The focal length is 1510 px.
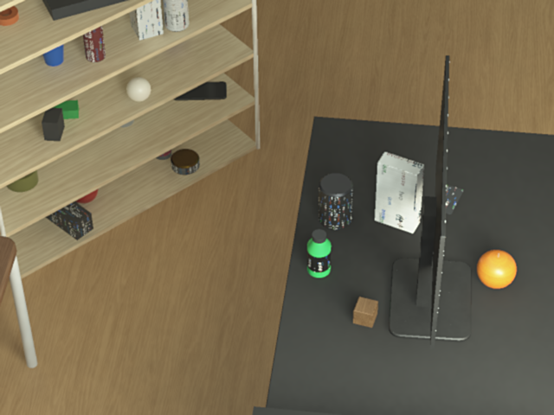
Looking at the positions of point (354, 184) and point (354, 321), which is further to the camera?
point (354, 184)

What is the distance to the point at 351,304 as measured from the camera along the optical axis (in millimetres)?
3179

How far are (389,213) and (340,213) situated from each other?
4.31 inches

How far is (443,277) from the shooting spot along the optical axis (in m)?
3.218

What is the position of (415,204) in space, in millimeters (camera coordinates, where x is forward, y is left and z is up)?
(3265, -300, 7)

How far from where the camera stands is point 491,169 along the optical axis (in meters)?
3.463

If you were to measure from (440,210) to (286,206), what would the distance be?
63.43 inches

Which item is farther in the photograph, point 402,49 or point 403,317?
point 402,49

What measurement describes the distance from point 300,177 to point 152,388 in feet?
2.871

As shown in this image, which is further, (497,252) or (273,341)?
(273,341)

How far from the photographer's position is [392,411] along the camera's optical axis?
2.981m

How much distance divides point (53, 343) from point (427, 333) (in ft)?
4.247

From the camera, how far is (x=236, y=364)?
397.2 cm

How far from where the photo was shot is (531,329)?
3125 mm

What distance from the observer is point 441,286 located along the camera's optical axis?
3199mm

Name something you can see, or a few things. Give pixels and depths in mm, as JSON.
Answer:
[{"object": "box", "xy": [399, 192], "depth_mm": 3257}, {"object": "can", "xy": [335, 201], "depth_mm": 3265}]

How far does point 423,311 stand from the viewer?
3.150 meters

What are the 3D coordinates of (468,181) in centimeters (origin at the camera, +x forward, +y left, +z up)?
(343.6, -43.5, 5.8)
